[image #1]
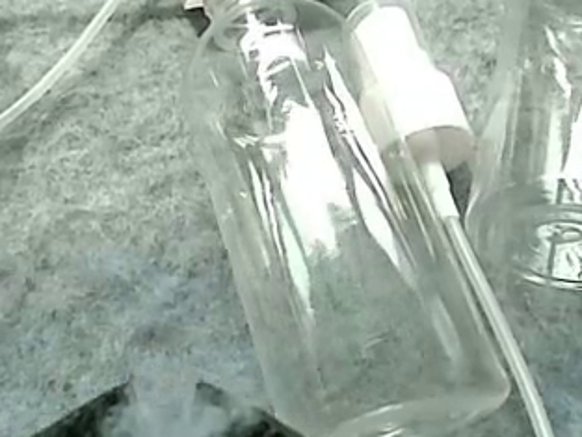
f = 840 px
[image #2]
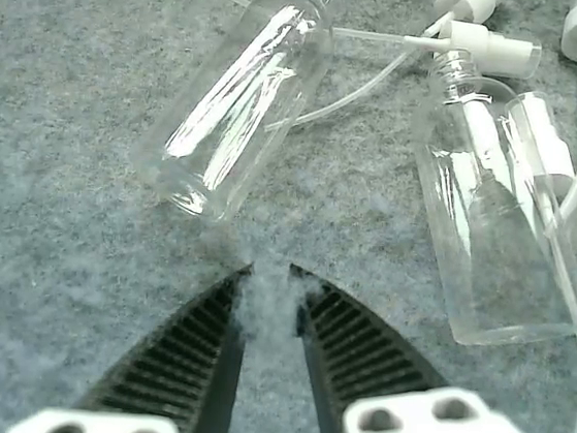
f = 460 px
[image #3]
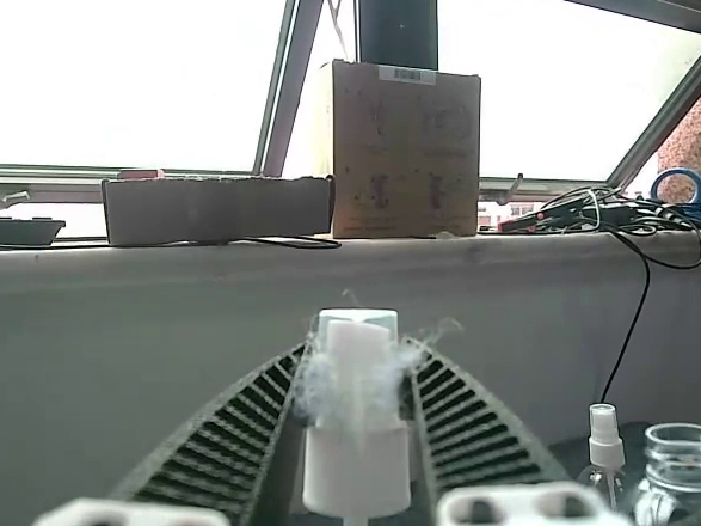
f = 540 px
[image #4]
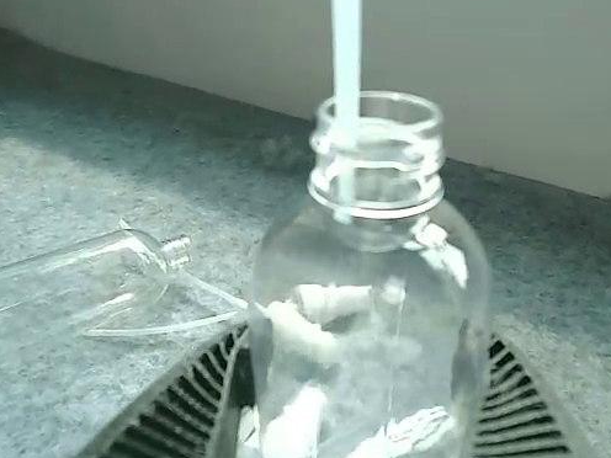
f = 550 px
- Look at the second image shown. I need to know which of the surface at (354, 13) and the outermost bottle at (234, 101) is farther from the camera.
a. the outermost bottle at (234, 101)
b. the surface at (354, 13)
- b. the surface at (354, 13)
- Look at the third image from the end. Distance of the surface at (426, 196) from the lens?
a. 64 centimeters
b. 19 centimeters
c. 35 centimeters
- b. 19 centimeters
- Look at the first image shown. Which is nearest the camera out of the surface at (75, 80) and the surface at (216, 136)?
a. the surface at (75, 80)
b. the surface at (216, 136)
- b. the surface at (216, 136)
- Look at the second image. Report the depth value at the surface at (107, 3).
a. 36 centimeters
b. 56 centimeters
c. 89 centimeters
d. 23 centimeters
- d. 23 centimeters
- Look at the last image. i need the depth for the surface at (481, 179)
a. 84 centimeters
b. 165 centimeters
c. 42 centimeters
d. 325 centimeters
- c. 42 centimeters
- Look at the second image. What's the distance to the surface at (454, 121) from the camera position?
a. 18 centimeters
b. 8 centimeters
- a. 18 centimeters
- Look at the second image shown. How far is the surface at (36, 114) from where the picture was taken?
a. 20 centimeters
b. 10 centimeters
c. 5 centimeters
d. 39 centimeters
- a. 20 centimeters
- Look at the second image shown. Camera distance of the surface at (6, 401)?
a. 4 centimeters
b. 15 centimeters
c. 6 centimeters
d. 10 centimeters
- b. 15 centimeters
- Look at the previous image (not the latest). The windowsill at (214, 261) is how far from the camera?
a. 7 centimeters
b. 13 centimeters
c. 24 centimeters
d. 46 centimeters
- d. 46 centimeters
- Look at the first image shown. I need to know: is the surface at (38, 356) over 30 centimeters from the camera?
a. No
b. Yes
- a. No
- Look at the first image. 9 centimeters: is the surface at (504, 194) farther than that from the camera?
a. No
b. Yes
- b. Yes
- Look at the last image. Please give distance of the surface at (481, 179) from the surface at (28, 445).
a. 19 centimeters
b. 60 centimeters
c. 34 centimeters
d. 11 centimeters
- c. 34 centimeters
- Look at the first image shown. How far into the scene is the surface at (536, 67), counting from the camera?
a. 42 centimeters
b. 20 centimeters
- b. 20 centimeters
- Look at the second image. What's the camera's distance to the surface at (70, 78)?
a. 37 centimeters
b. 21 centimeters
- b. 21 centimeters
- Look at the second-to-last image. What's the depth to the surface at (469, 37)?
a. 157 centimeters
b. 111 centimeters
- b. 111 centimeters
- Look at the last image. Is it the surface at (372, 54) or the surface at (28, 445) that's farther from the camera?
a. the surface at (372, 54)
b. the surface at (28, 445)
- a. the surface at (372, 54)
